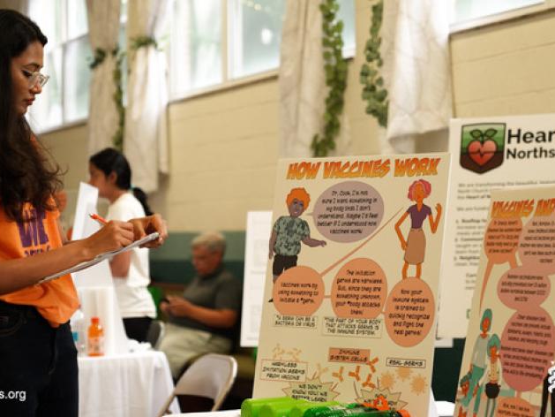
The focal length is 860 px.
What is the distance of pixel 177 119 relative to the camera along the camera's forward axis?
6.85 metres

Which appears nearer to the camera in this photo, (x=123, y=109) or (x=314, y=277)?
(x=314, y=277)

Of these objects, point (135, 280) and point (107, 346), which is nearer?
point (107, 346)

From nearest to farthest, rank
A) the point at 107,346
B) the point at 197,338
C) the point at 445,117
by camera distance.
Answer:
the point at 107,346
the point at 445,117
the point at 197,338

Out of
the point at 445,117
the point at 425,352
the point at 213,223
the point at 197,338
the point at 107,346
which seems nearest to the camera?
the point at 425,352

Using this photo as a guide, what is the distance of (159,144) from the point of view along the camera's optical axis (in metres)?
6.91

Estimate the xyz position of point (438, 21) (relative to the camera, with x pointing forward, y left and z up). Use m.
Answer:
(4.52, -0.84, 0.97)

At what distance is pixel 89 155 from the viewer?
769 cm

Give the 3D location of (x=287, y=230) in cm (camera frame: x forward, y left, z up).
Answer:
(206, -2, -5)

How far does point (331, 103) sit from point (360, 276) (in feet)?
11.1

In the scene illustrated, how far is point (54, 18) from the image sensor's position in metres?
9.25

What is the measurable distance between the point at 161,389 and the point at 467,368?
183 cm

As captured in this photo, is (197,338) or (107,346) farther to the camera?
(197,338)

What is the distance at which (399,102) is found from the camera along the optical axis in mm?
4543

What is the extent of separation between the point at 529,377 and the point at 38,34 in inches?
52.3

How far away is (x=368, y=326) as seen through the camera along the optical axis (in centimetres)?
191

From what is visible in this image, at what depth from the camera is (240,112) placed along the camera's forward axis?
6.15 metres

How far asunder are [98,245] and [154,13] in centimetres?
523

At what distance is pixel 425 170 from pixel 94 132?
5938 millimetres

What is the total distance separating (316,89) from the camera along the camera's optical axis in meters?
5.25

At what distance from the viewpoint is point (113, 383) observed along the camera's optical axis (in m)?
3.25

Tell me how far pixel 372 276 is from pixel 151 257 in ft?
16.7

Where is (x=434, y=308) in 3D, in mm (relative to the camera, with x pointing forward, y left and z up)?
(1829, -332, -211)
